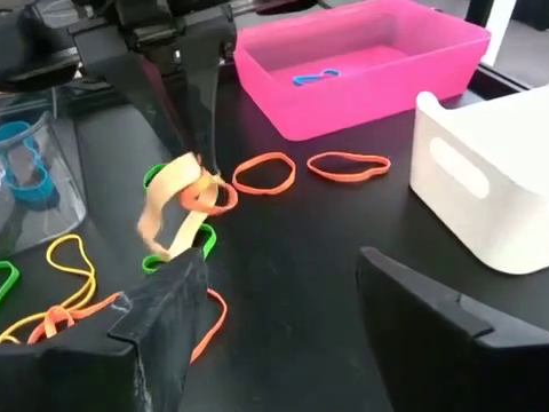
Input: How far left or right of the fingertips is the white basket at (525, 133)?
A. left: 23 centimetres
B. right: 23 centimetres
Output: B
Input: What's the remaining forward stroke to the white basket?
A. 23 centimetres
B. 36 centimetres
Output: A
